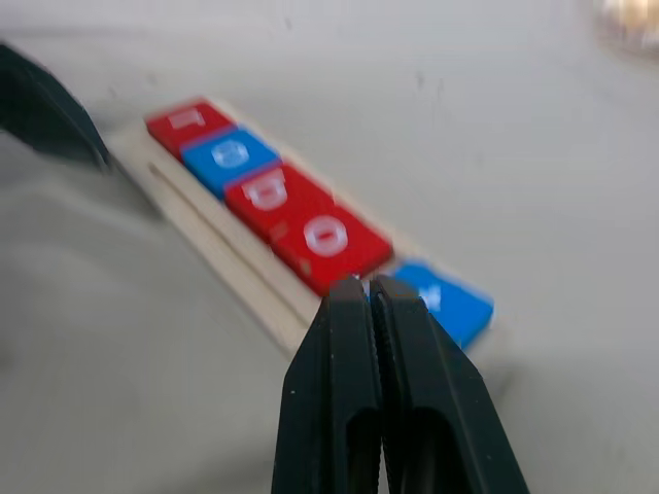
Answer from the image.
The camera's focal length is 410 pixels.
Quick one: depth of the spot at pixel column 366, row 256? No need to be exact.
0.13 m
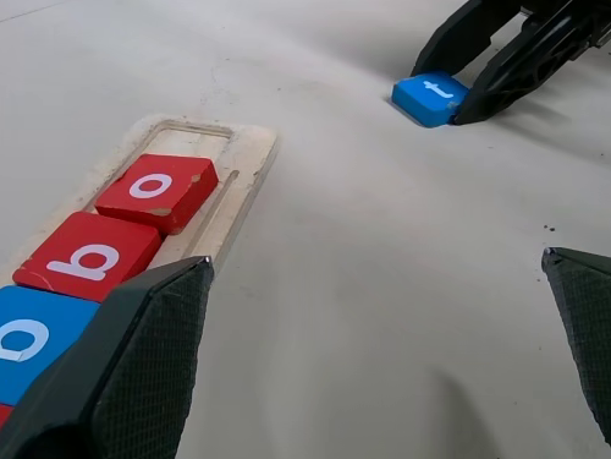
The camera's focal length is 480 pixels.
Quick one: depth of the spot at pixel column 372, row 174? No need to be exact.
0.19 m
